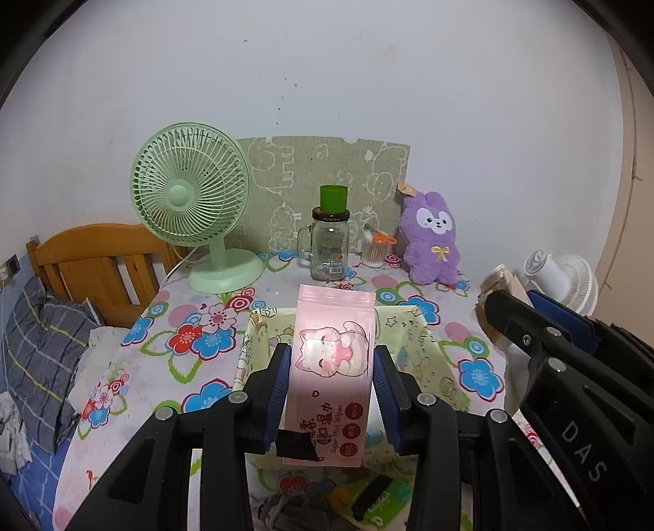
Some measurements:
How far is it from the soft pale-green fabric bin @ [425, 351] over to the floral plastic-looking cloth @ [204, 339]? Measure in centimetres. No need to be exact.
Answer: The distance is about 32 cm.
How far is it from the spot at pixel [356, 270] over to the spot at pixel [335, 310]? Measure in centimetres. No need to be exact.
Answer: The distance is about 44 cm.
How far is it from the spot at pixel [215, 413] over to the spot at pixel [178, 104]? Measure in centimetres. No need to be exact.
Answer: The distance is about 66 cm.
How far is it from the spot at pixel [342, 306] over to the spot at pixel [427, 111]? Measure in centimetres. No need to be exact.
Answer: The distance is about 57 cm.
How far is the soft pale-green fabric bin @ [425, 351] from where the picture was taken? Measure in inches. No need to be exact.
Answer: Roughly 10 in from the viewpoint.
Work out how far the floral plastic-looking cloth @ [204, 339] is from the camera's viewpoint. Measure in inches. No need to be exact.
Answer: The floral plastic-looking cloth @ [204, 339] sits about 14 in away.
